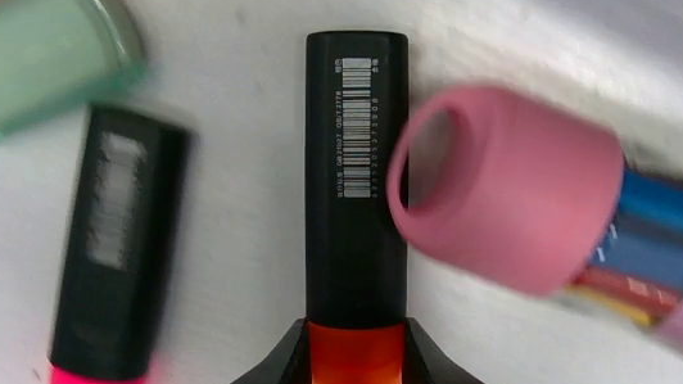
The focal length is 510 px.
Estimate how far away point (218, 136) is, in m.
0.13
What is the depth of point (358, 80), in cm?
11.4
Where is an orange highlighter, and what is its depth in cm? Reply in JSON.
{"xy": [357, 68], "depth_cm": 11.4}
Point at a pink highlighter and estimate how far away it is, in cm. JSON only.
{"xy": [129, 188], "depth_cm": 12.3}
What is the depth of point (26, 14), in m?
0.11
